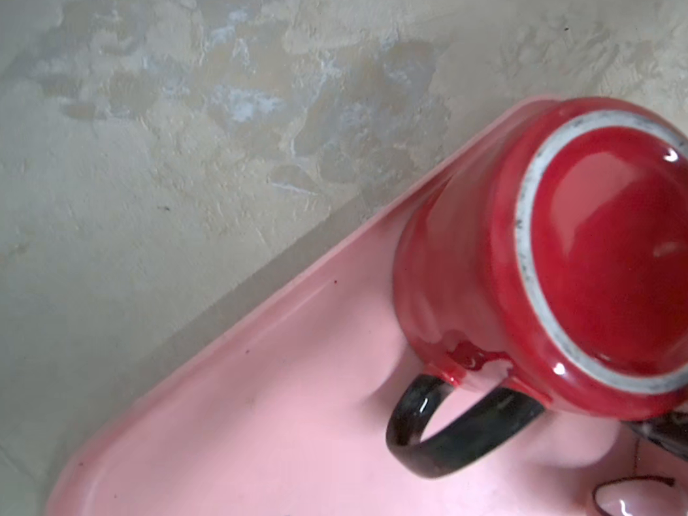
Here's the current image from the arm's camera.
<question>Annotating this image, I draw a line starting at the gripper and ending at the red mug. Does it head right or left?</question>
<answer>Right</answer>
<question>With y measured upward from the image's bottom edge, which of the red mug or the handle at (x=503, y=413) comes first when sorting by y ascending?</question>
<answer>The handle</answer>
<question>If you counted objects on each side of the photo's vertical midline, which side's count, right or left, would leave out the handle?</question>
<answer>Left</answer>
